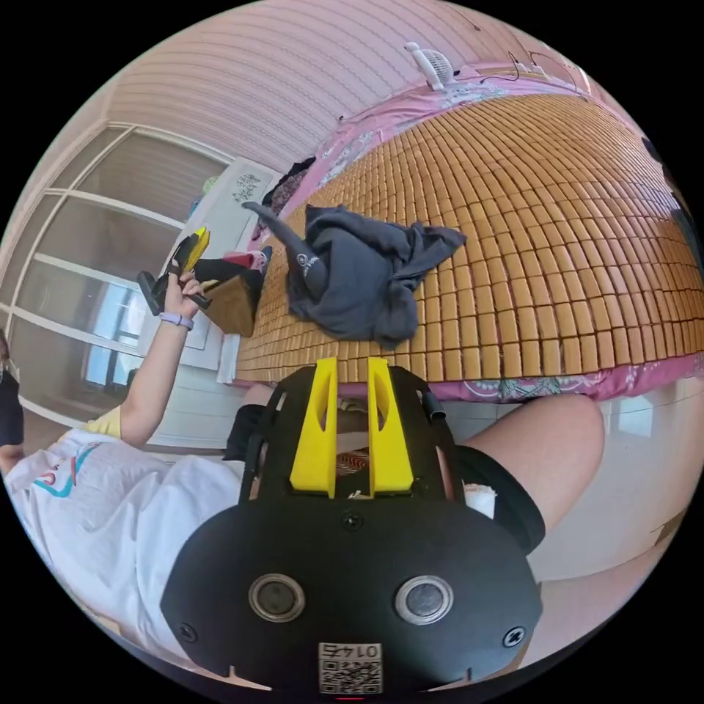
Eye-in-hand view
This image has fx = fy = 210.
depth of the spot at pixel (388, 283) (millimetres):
284
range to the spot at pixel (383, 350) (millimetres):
288
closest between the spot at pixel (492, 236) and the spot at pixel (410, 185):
spot at pixel (492, 236)
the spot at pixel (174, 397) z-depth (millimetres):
940
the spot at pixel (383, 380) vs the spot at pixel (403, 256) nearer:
spot at pixel (383, 380)
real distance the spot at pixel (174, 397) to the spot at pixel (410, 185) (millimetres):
1462
